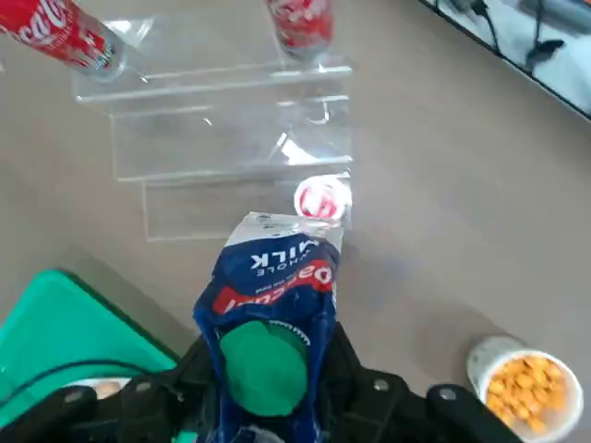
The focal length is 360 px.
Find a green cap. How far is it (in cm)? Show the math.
Pixel: (265, 354)
Edge pixels: (226, 371), (306, 366)
Span in the image = sqrt((306 - 226)^2 + (371 - 366)^2) = 80 px
Actual span: about 2.5 cm
Depth = focal length * actual span / span in the image = 360 * 2.5 / 80 = 11.2 cm
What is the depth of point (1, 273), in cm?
56.4
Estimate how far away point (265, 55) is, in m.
0.495
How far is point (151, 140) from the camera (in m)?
0.520
